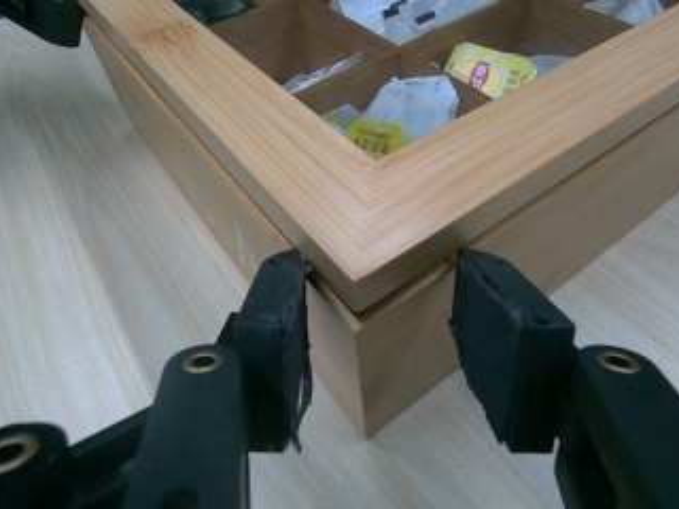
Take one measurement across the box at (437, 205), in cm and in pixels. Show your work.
Physical size ~ 12.7 cm
Endpoints: (437, 30), (437, 382)
Size in pixels = 382 - 30 = 352 px
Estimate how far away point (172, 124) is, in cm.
15.1
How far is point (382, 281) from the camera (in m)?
0.083
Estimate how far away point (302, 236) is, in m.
0.083
